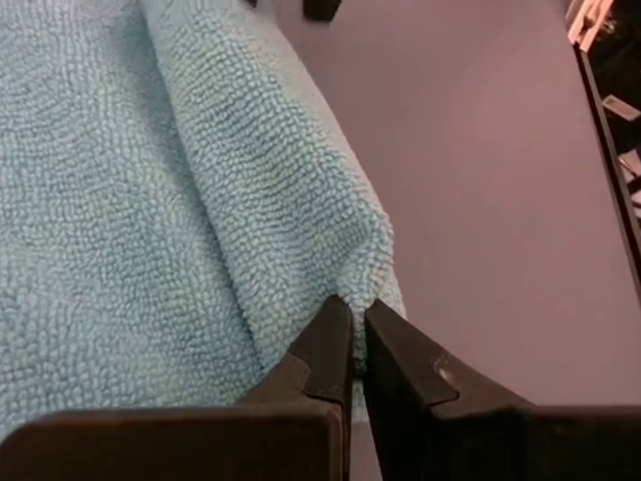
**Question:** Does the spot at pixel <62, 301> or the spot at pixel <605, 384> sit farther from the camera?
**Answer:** spot at pixel <605, 384>

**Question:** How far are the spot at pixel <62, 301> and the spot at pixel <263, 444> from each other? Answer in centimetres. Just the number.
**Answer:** 8.7

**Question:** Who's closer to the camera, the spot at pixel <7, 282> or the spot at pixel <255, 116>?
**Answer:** spot at pixel <7, 282>

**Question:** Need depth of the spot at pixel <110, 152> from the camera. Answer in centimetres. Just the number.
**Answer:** 12.3

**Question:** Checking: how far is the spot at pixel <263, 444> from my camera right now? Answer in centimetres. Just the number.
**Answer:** 3.6

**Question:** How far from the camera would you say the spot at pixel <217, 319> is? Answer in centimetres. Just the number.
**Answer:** 11.3

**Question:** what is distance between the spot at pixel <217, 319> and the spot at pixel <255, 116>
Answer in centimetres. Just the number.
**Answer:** 5.6

